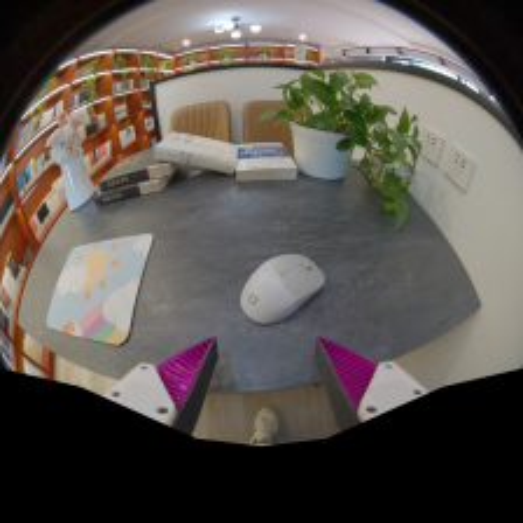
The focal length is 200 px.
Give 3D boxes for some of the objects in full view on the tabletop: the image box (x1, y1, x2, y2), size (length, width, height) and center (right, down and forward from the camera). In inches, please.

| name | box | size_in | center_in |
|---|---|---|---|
| white computer mouse | [240, 254, 325, 325] | [3.8, 2.3, 1.6] | [1.0, 1.3, 9.3] |

